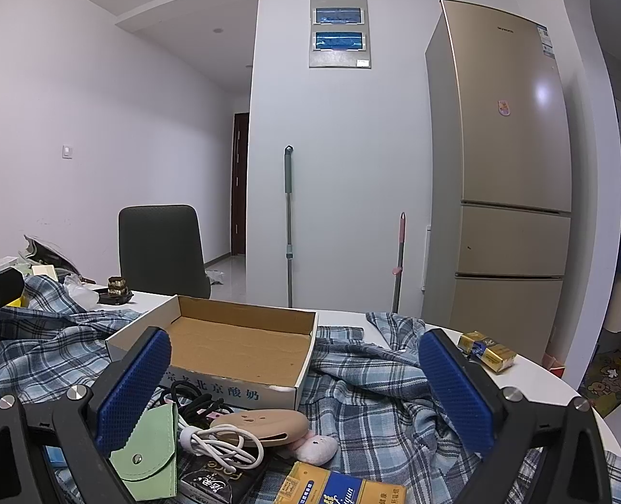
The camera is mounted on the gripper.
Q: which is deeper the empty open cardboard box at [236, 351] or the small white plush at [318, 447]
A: The empty open cardboard box
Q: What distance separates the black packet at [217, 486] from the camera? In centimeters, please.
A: 15.1 centimetres
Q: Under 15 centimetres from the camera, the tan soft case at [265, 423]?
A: No
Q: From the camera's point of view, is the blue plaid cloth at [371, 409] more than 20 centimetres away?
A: Yes
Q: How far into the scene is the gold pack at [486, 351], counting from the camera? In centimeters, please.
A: 35.1 centimetres
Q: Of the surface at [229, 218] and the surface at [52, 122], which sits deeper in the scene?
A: The surface at [229, 218]
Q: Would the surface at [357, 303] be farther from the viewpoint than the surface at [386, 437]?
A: Yes
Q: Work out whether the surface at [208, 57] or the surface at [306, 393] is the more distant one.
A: The surface at [208, 57]
